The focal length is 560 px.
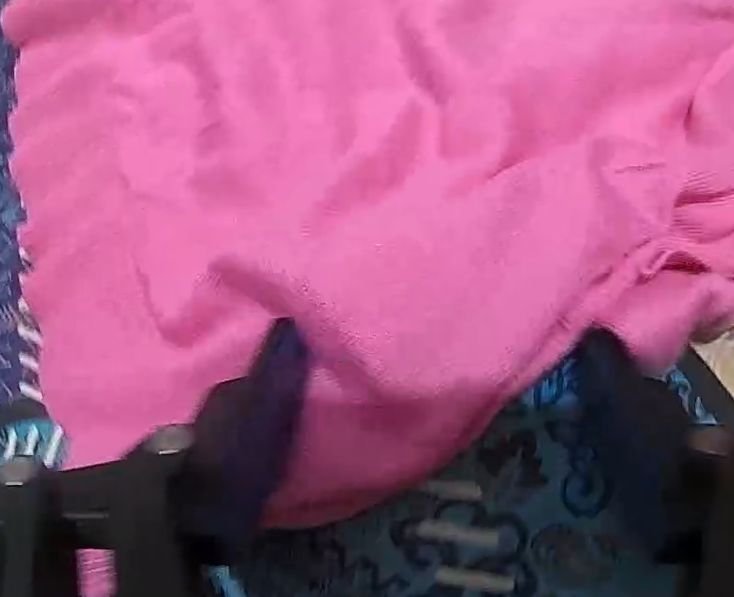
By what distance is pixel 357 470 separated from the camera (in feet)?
0.343

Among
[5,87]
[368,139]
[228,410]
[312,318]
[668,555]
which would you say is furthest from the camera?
[5,87]

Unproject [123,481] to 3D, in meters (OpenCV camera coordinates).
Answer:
(-0.036, 0.028, 0.074)

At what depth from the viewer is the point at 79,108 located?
177 millimetres

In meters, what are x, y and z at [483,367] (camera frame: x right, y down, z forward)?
(0.021, 0.013, 0.103)

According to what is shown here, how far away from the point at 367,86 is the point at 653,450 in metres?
0.132

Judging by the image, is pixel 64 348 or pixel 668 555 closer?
pixel 668 555

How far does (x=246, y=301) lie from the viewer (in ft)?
0.420

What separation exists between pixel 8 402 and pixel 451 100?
171mm

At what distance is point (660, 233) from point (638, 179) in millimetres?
14

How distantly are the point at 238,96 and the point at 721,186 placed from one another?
0.462 feet

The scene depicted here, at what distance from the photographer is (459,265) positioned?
11.1 centimetres

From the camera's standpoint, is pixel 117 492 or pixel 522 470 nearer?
pixel 117 492

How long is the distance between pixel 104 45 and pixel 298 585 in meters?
0.191

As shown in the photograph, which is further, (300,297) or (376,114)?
(376,114)

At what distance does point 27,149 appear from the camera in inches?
7.07

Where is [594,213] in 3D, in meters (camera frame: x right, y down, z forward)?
(0.048, -0.017, 0.109)

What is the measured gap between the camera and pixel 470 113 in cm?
14.5

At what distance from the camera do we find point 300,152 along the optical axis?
156 mm

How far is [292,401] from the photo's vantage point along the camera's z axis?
0.104m

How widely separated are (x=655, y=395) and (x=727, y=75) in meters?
0.117

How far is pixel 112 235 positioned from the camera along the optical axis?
0.523 feet

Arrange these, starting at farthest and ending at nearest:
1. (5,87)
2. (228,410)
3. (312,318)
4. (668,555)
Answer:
(5,87) > (312,318) > (228,410) > (668,555)
